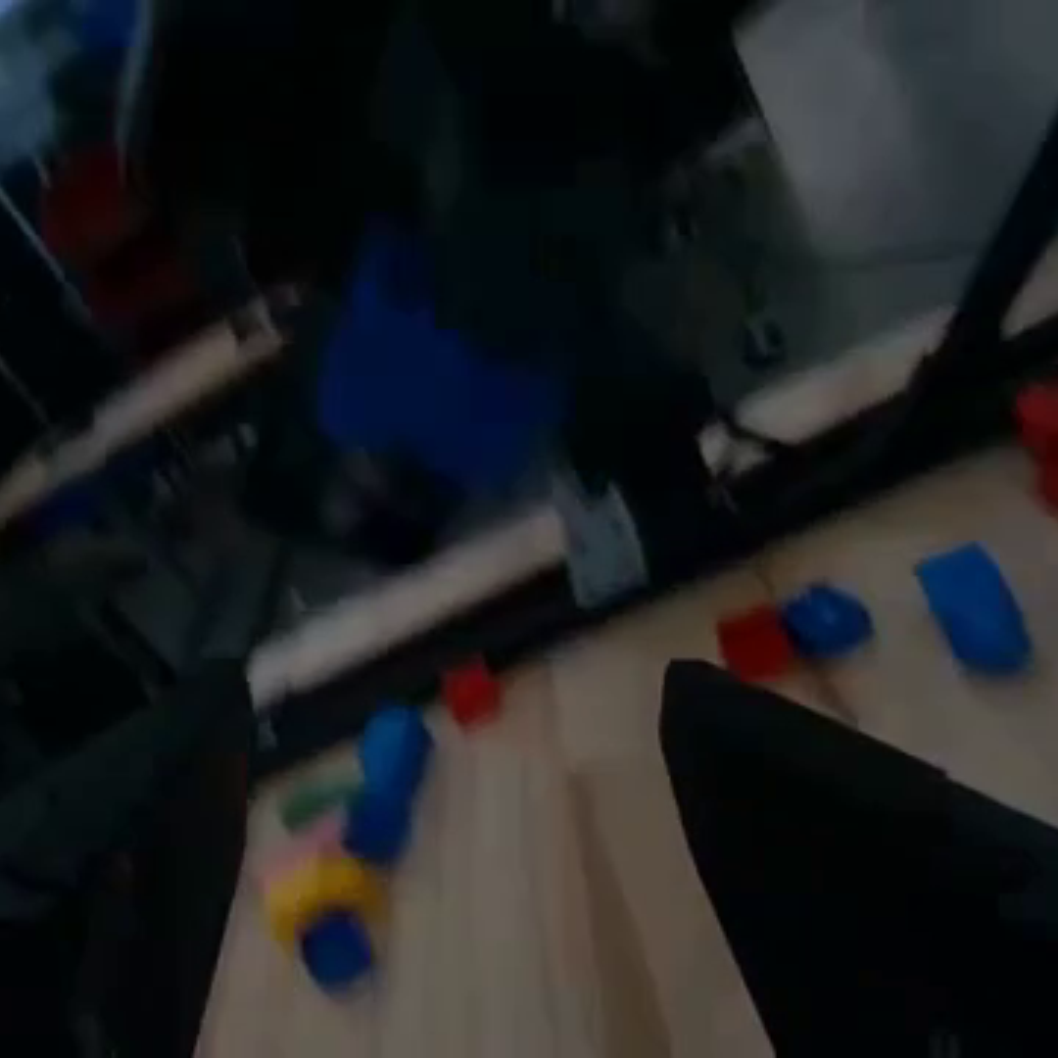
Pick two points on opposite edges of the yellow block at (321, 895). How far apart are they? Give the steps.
Physical size ≈ 6.5 cm
Endpoints: (265, 910), (376, 882)
Size in pixels = √((376 - 265)² + (910 - 882)²) = 114 px
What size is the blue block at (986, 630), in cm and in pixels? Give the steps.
Physical size ≈ 6.0 cm
Endpoints: (948, 554), (1007, 672)
Size in pixels = √((1007 - 948)² + (672 - 554)²) = 132 px
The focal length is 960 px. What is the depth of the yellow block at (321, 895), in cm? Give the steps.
Distance from the camera = focal length · physical size / size in pixels = 960 · 6.5 / 114 = 54.7 cm
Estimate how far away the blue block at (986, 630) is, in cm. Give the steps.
Distance from the camera = focal length · physical size / size in pixels = 960 · 6.0 / 132 = 43.6 cm
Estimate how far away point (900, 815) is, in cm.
6.8
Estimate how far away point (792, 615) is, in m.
0.499
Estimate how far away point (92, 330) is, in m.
3.575
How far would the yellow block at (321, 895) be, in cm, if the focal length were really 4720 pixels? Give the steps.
Distance from the camera = focal length · physical size / size in pixels = 4720 · 6.5 / 114 = 269.1 cm
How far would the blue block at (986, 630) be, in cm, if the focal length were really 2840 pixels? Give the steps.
Distance from the camera = focal length · physical size / size in pixels = 2840 · 6.0 / 132 = 129.1 cm
